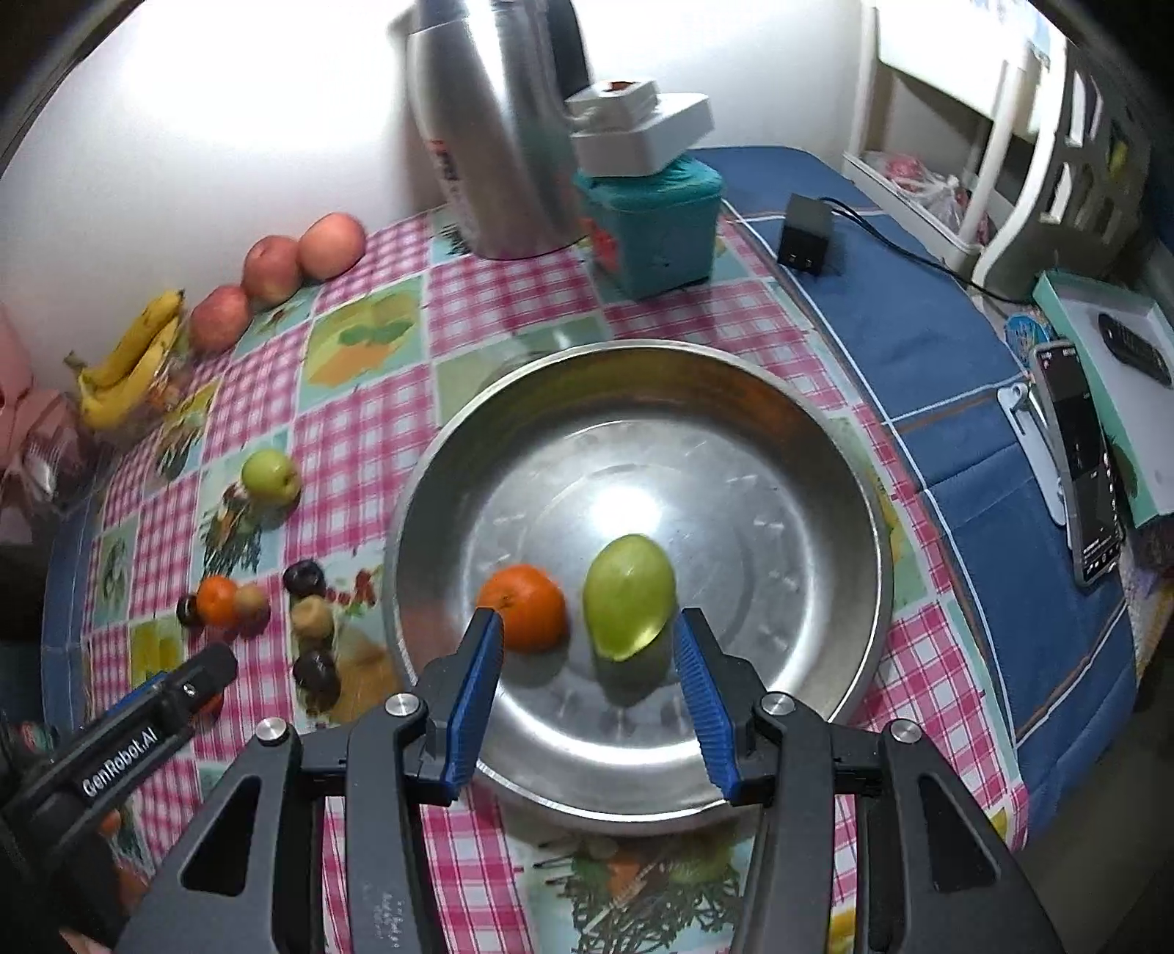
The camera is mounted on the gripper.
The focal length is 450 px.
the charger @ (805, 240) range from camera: 25.4 centimeters
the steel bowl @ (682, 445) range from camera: 23.3 centimeters
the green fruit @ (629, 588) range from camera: 17.5 centimeters
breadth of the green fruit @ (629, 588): 3.9 centimeters
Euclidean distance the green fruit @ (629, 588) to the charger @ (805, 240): 27.5 centimeters
